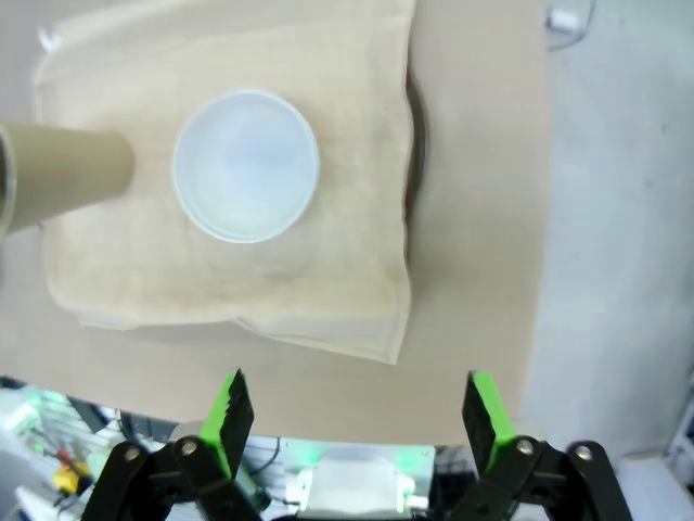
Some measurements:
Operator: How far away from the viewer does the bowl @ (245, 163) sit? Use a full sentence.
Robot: The camera is separated from the bowl @ (245, 163) by 31 cm.
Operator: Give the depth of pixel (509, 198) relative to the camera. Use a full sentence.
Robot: The depth of pixel (509, 198) is 32 cm.
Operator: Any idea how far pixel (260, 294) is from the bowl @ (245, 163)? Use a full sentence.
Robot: The real-world distance between pixel (260, 294) and the bowl @ (245, 163) is approximately 11 cm.
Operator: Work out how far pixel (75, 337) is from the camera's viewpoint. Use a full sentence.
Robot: Pixel (75, 337) sits 41 cm from the camera.
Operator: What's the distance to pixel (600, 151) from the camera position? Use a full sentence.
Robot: From the viewpoint of this photo, pixel (600, 151) is 109 cm away.
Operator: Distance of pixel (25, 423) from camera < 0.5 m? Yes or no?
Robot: No
